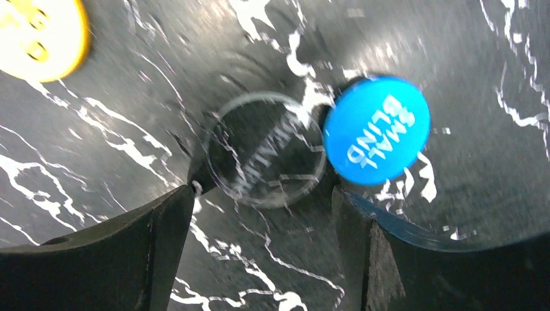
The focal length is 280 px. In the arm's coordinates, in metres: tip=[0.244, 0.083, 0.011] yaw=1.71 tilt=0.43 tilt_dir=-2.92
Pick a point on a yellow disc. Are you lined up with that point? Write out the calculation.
Yellow disc: at (45, 32)
Going straight down, the gripper lands at: (260, 189)
Error right in the image ~ -0.085 m
Error up in the image ~ 0.077 m
Image right, in the arm's axes = (cos(yaw), sin(yaw)) = (cos(1.71), sin(1.71)) = (-0.139, 0.990)
Image up, in the arm's axes = (-sin(yaw), cos(yaw)) = (-0.990, -0.139)
Move = error right * image right + error up * image up = -0.085 * (-0.139, 0.990) + 0.077 * (-0.990, -0.139) = (-0.064, -0.095) m
Goal = tip + move = (0.244, 0.083) + (-0.064, -0.095) = (0.180, -0.012) m
Distance to move = sqrt((-0.064)**2 + (-0.095)**2) = 0.115 m
Lined up (within 0.02 m)? 0.115 >= 0.02, so no
